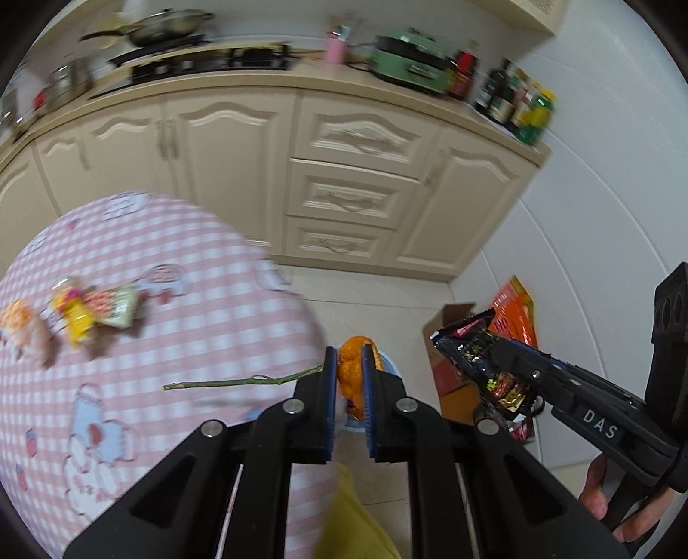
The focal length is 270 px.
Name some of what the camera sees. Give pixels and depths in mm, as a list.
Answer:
- thin green stem [249,381]: 184 mm
- wrapper [468,348]: 170 mm

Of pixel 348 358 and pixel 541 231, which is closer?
pixel 348 358

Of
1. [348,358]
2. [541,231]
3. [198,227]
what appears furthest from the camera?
[541,231]

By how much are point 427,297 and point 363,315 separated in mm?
344

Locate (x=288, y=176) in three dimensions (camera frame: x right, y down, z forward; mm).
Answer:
(-181, -344, 758)

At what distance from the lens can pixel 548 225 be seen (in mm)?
681

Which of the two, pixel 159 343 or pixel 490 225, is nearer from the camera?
pixel 159 343

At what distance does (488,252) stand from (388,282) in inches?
18.73

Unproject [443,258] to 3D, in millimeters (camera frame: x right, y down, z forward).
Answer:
(429, -130, 1118)

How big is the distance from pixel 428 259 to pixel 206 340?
105.2 centimetres

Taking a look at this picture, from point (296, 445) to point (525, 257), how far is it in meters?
0.991

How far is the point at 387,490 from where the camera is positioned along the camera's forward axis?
70.6cm

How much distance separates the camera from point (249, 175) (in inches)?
29.06

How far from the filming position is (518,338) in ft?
2.458

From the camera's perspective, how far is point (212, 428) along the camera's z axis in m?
0.067

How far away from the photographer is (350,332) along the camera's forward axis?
3.393ft

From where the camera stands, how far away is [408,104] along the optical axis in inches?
22.32

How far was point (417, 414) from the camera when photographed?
0.076 m
